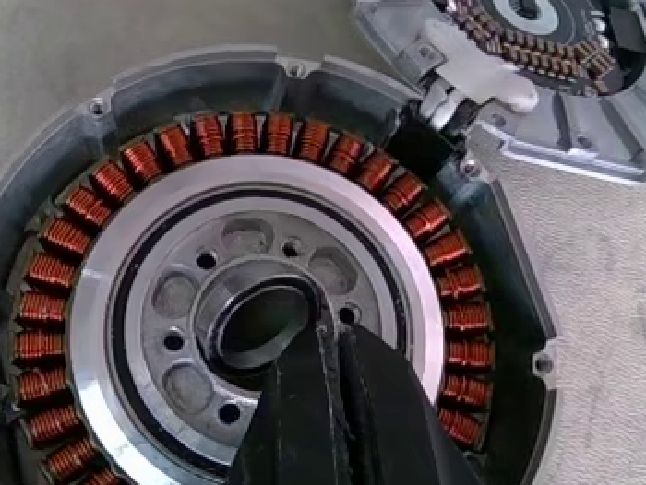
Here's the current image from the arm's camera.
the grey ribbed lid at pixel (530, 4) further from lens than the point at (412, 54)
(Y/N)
Y

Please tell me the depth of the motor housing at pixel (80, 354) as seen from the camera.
About 10.2 cm from the camera.

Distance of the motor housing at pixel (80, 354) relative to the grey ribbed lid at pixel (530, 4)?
My estimate is 11.1 cm.

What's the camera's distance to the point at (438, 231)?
Roughly 12.4 cm from the viewpoint.

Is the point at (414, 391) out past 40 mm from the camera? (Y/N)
Y

